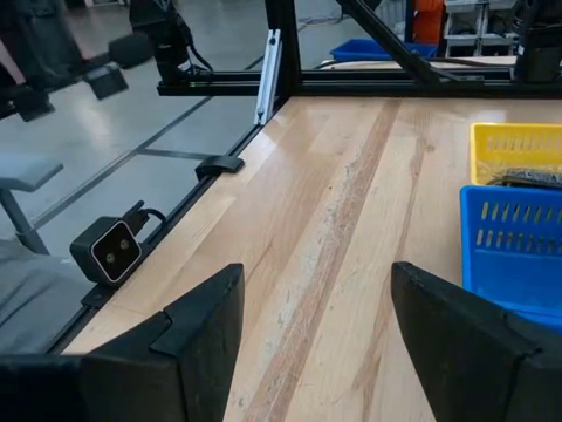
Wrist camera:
Find the real distance, not the image one, between pixel (559, 199) and pixel (249, 276).
a) 12.9 cm b) 24.1 cm
Answer: b
Camera-to-pixel (165, 253) range?
a) 36.5 cm b) 74.2 cm
Answer: a
what depth is pixel (559, 199) at
a) 14.2 cm b) 26.7 cm
Answer: b
what depth is pixel (249, 276) at
a) 17.1 cm b) 32.6 cm c) 8.9 cm
Answer: b
Measure how much further back pixel (83, 239) is relative to pixel (470, 393).
a) 24.8 cm b) 5.9 cm c) 12.1 cm
Answer: a
